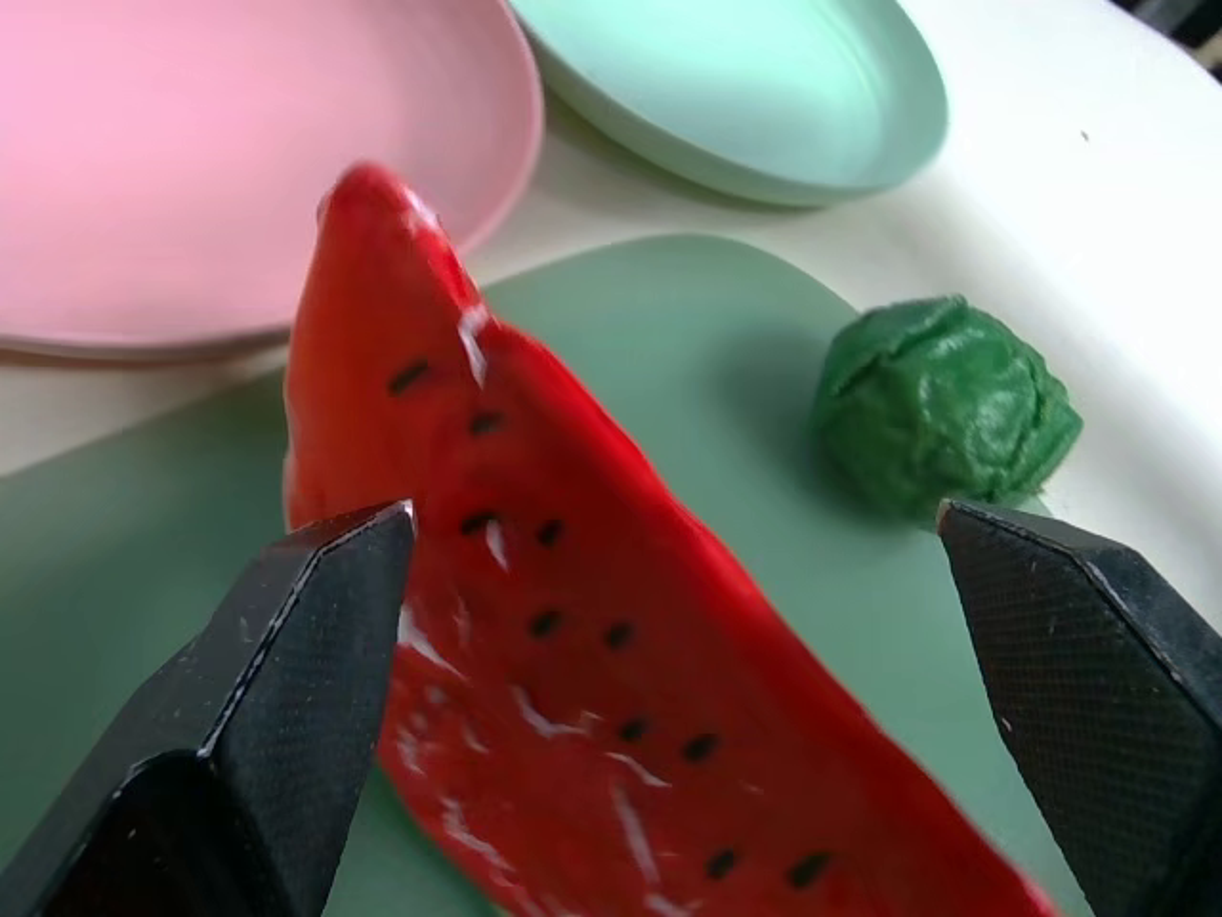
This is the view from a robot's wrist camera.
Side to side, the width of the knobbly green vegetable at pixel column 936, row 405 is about 58 mm.
